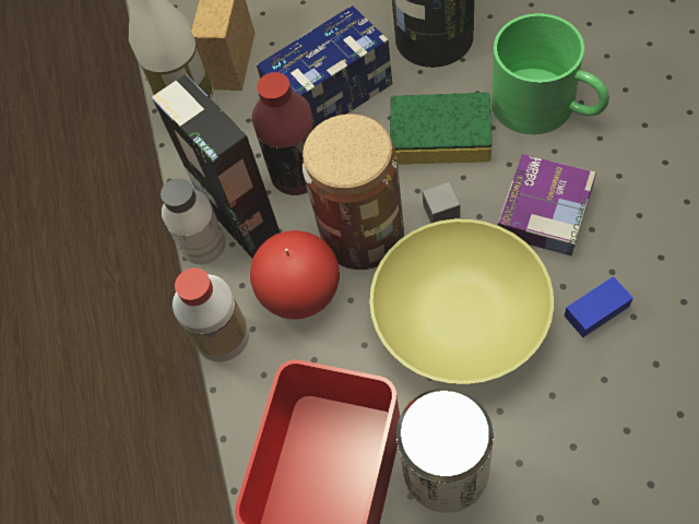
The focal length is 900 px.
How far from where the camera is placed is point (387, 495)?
2.537ft

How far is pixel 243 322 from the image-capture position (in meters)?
0.832

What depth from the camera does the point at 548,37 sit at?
92.1cm

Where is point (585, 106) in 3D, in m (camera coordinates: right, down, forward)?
(0.241, -0.159, 0.911)

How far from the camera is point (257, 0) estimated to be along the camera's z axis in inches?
41.87

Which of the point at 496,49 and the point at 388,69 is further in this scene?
the point at 388,69

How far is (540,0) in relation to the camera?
1.018 meters

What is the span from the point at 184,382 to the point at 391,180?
1130 mm

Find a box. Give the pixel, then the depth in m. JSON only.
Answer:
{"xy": [335, 64], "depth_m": 0.910}

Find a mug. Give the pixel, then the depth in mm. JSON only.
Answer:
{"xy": [540, 59], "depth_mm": 953}

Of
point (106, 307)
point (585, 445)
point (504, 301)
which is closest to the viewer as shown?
point (585, 445)

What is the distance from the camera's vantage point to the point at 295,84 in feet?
2.962

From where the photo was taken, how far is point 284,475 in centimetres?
78.8

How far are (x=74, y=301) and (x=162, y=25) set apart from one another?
1186 mm

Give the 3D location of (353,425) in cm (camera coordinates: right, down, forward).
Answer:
(0.3, 14.6, 80.3)

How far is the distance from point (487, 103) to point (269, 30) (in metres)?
0.285

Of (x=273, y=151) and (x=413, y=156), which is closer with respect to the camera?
(x=273, y=151)

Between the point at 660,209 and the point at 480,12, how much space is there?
1.030 feet

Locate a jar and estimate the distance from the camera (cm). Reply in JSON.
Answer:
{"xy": [354, 189], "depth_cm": 75.2}

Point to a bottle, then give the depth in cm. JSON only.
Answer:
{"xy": [210, 314], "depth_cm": 77.5}

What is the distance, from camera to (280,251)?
810 millimetres
